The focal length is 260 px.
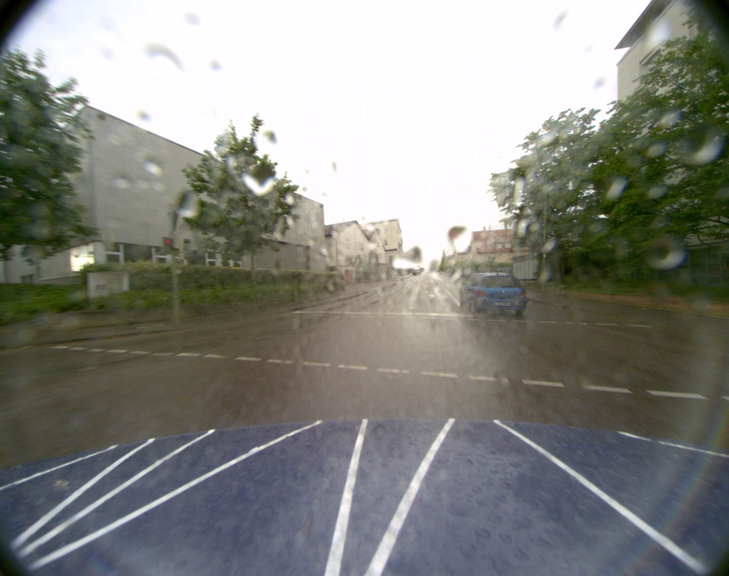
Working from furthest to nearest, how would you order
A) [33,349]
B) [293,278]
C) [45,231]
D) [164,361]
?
[293,278]
[45,231]
[33,349]
[164,361]

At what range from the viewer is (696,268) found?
12.5 metres

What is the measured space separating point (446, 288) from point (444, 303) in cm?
912

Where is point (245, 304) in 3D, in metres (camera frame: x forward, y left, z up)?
(11.81, 5.55, -0.64)

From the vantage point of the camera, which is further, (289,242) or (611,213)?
(289,242)

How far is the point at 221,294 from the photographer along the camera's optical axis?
1166 cm

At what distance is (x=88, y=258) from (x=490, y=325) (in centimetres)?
2267

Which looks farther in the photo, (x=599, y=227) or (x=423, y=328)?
(x=599, y=227)

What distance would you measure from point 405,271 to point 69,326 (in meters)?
72.4

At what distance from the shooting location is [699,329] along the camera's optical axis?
21.9ft

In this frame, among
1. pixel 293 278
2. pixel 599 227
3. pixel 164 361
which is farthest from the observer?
pixel 293 278

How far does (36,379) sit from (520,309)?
1098cm

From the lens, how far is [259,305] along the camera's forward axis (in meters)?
12.3

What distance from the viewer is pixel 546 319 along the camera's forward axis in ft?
27.8

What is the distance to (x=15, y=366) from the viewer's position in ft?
18.0

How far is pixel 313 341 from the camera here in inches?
261

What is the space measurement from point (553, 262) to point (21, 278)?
4789cm

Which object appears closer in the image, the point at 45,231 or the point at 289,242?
the point at 45,231

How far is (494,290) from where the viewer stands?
814 cm

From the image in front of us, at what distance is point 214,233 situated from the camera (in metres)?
11.3

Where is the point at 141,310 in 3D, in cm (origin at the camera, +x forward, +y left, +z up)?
(940, 823, -73)

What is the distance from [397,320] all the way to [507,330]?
134 inches

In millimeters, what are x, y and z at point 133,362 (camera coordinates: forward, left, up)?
(5458, 4961, -1518)
